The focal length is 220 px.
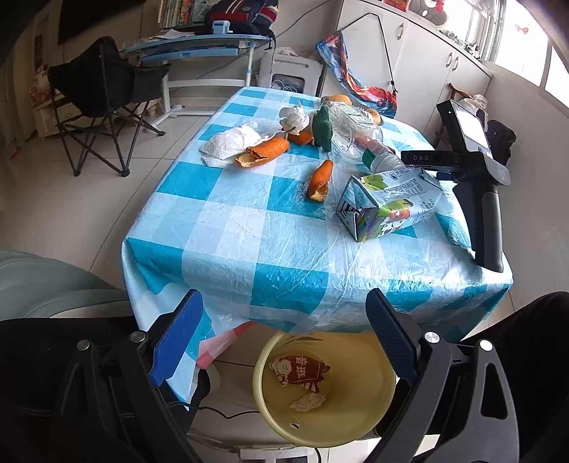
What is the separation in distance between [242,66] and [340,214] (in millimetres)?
1466

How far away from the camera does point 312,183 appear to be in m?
0.213

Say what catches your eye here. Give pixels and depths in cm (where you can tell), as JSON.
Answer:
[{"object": "yellow bin", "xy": [375, 418]}, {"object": "juice carton", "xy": [388, 205], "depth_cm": 16.9}, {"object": "crumpled scrap", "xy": [308, 401], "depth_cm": 39.1}, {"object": "desk", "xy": [199, 46]}, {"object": "folding chair", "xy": [103, 100]}, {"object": "clear plastic bottle", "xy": [387, 162]}]

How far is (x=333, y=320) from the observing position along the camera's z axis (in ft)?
0.671

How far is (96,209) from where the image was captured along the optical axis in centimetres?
67.1

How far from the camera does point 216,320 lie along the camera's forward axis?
23.8 cm

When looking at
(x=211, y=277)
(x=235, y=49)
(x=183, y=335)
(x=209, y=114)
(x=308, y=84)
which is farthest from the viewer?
(x=209, y=114)

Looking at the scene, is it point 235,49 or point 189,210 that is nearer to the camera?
point 189,210

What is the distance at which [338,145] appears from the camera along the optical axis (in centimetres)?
28.2

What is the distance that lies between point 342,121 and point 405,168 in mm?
106

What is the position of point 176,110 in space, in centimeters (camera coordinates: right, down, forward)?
(-77.6, -88.1, 128.4)

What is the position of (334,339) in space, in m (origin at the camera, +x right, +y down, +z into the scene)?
(0.099, 0.207, 0.381)

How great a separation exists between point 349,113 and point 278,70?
42.54 inches

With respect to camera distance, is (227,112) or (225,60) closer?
(227,112)

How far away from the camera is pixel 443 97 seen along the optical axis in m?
0.980

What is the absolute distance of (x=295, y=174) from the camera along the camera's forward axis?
0.787 feet

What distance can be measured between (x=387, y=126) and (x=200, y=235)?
0.488m

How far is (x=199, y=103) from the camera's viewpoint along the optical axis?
4.470 ft
